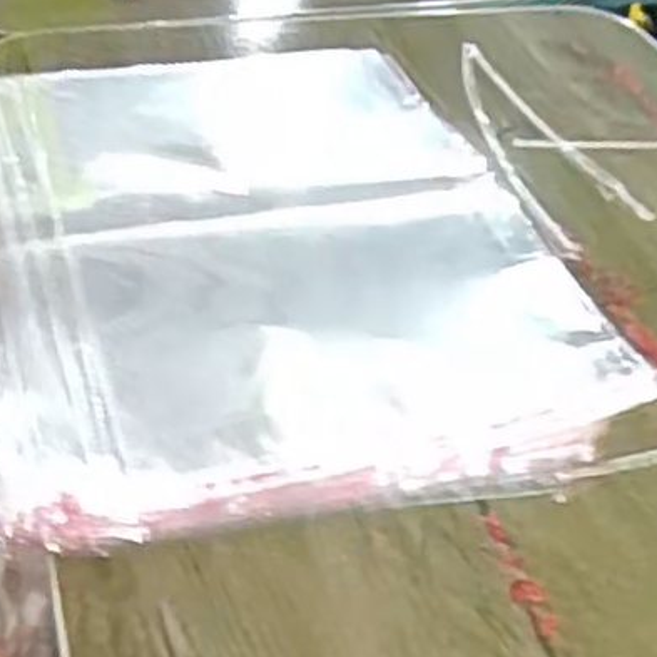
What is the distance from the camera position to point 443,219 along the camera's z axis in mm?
721

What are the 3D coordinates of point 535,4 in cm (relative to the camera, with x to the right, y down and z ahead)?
(19.7, -30.9, 101.8)

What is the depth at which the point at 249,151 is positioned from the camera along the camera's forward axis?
2.414 ft

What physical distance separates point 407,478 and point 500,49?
52.1 cm

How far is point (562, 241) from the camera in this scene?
0.739 metres

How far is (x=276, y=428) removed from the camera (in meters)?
0.554

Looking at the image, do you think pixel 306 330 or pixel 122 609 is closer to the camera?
pixel 122 609

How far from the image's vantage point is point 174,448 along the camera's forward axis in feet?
1.770

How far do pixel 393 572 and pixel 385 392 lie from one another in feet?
0.353

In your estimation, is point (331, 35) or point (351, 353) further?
point (331, 35)

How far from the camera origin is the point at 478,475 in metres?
0.570

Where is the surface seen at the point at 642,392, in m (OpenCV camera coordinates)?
(0.177, 0.036, 0.617)

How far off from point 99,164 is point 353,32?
0.329 m

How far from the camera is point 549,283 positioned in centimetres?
66.9

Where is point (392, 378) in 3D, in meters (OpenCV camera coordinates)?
(0.035, 0.028, 0.595)

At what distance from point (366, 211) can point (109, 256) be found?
0.586ft

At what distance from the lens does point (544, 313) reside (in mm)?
648

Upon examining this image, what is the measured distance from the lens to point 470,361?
2.006 ft

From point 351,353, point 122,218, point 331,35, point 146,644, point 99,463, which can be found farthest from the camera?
point 331,35

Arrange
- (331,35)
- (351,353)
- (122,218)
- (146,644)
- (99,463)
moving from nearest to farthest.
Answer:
(146,644) < (99,463) < (351,353) < (122,218) < (331,35)

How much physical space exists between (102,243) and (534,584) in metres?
0.320

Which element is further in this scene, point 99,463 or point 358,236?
point 358,236

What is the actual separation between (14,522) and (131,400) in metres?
0.095
